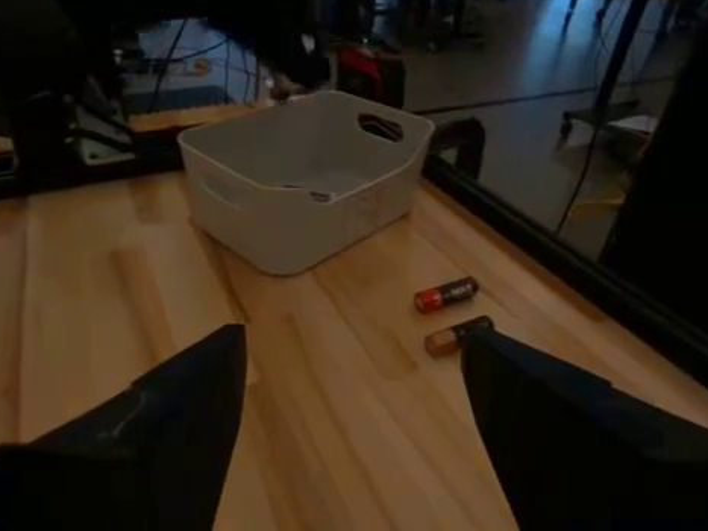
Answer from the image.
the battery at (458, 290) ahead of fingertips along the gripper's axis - 23.1cm
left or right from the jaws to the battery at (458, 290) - right
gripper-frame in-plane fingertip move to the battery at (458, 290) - right: 9.8cm; down: 9.0cm
